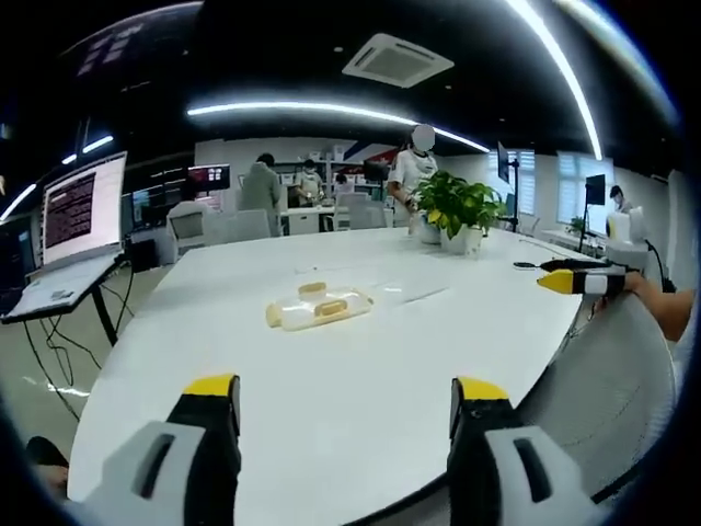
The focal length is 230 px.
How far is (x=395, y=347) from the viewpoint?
1.070ft

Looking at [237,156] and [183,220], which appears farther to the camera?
[237,156]

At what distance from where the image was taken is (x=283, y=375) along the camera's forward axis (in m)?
0.270

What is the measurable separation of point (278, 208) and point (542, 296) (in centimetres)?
292.9

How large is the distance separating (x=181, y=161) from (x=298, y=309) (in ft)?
20.750

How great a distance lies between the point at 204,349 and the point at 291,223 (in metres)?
3.117

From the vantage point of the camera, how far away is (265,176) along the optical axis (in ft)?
8.033

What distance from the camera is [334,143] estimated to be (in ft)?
19.971

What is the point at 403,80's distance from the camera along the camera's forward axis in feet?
7.762

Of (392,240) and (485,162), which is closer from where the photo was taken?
(392,240)

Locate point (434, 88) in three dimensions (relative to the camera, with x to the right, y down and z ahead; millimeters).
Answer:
(1539, -3245, 2905)

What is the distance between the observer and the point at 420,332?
361 mm

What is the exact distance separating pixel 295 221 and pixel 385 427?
329.7 centimetres

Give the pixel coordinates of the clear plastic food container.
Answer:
(320, 309)

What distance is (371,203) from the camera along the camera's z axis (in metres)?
3.314

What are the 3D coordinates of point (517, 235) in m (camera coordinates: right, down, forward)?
(1.413, -0.306, 1.521)

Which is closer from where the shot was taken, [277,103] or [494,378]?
[494,378]

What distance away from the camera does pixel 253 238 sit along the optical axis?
1.487m
